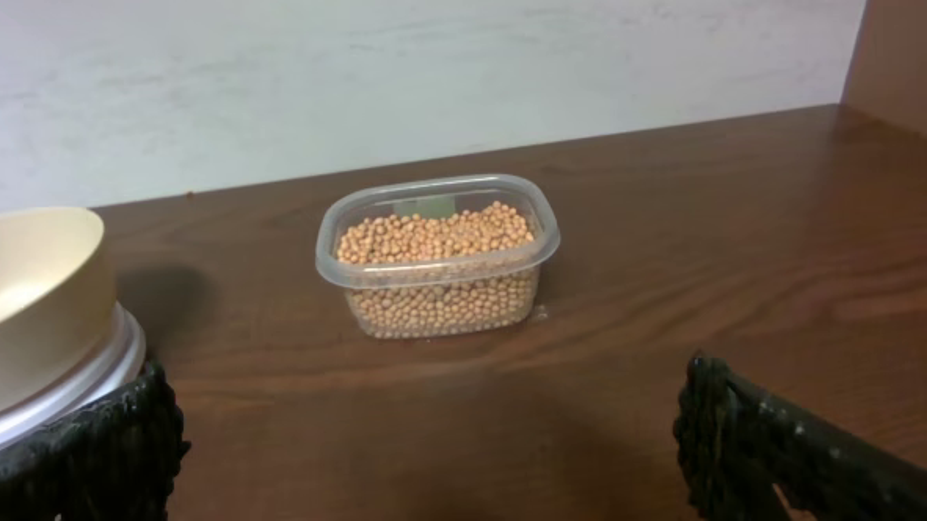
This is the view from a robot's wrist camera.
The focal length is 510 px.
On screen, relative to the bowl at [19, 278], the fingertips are lower.
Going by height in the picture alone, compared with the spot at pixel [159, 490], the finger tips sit higher.
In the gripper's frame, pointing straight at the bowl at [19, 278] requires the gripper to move down.
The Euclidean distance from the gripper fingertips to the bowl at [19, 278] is 407 mm.
